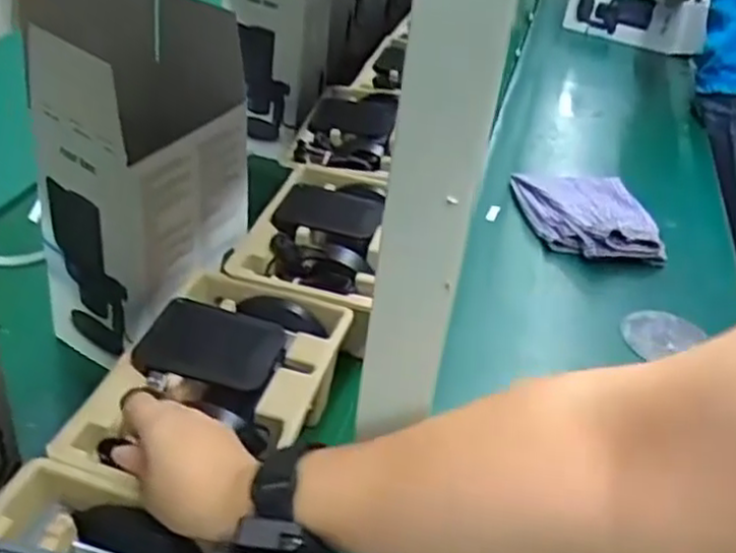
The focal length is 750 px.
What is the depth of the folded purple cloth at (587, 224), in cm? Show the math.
Endpoints: (511, 175), (665, 260)
Actual span ≈ 22.8 cm
Span in pixels = √((665 − 511)² + (260 − 175)²) = 176 px
Distance from the camera = focal length × actual span / span in pixels = 750 × 22.8 / 176 = 97.2 cm
